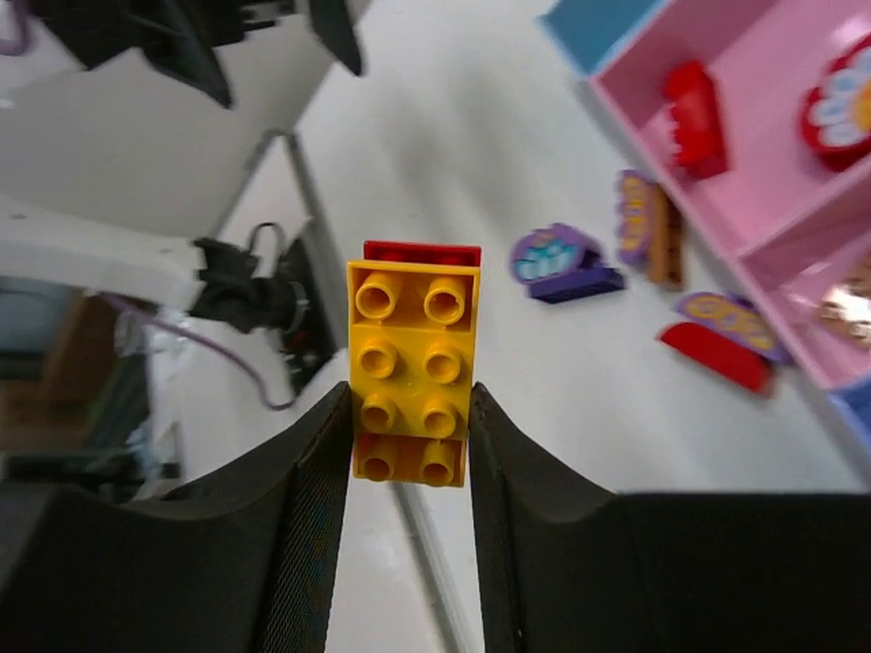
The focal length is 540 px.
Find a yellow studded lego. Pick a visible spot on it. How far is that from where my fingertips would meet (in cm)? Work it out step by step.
Where the fingertips would meet: at (413, 393), depth: about 14.9 cm
Yellow studded lego: at (413, 312), depth: about 13.0 cm
Forward = object depth - fingertip depth = 13.0 - 14.9 = -1.9 cm
Right of the fingertips: about 0.1 cm
Down from the fingertips: about -2.2 cm
Distance = sqrt(forward^2 + right^2 + down^2) = sqrt((-1.9)^2 + 0.1^2 + (-2.2)^2) = 2.9 cm
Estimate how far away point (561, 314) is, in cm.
40.9
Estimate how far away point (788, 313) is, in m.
0.271
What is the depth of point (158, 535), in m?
0.045
